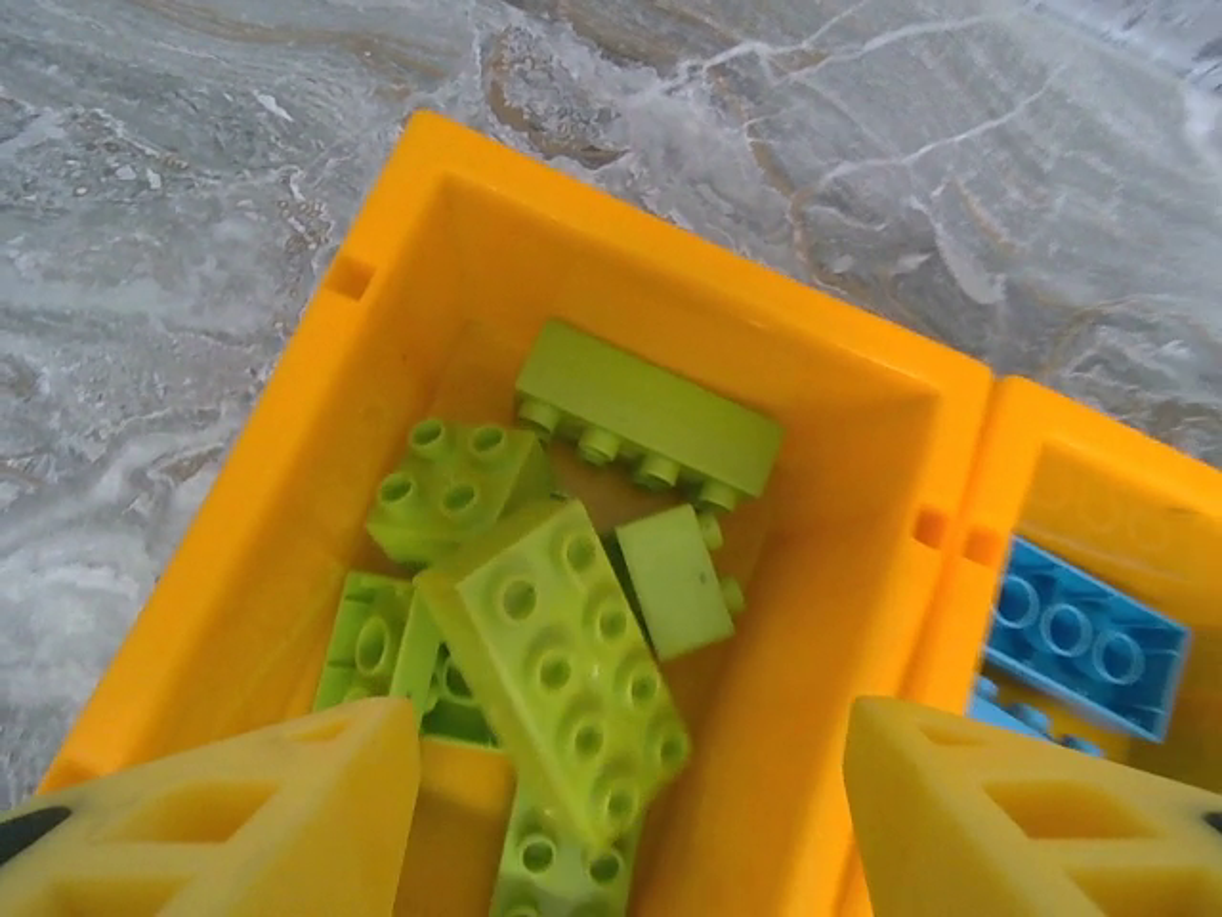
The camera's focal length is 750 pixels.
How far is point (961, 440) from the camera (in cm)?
13.8
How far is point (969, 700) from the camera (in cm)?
12.9
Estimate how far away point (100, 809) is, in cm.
6.4
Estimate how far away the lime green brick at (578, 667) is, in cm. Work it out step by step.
True size ≈ 3.4 cm
Endpoints: (488, 717), (640, 634)
Size in the image = sqrt((640 - 488)^2 + (717 - 634)^2) = 173 px
Depth = focal length * true size / size in the image = 750 * 3.4 / 173 = 14.7 cm
